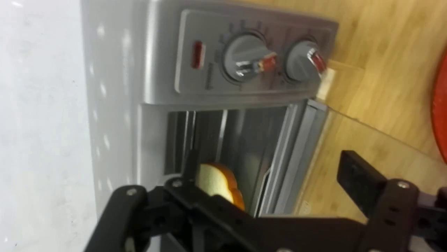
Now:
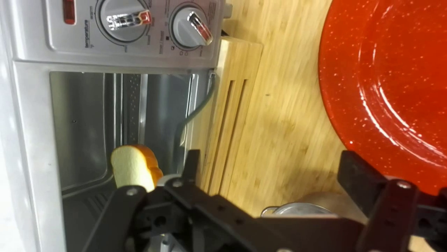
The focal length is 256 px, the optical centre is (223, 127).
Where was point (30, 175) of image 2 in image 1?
hidden
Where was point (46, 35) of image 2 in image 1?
[174, 80]
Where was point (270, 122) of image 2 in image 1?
[356, 147]
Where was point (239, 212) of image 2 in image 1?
on the gripper
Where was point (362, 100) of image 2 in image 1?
out of view
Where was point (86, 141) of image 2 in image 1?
hidden
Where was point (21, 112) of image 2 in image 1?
[140, 151]
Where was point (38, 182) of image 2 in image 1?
hidden
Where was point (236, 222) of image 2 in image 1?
on the gripper
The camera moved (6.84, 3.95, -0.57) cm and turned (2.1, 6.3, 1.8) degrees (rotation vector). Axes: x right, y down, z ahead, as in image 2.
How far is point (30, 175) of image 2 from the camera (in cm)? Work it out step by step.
Same point in image 1: hidden, so can't triangulate
Depth ~ 21.5 cm
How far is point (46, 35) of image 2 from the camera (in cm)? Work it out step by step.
Same point in image 1: (174, 80)
Lens distortion: small
With the camera's turn undone = (174, 80) rotated by (-2.1, -6.3, -1.8) degrees = (143, 91)
Shift in x = 143 - 46 = 97 px
Pixels from centre = 143 - 223 = -80 px
Depth = (focal length * move right - pixels from centre * move ahead) / shift = (256 * 6.84 - (-80) * (-0.57)) / 97 = (1751.04 - 45.6) / 97 = 1705.44 / 97 = 17.6 cm
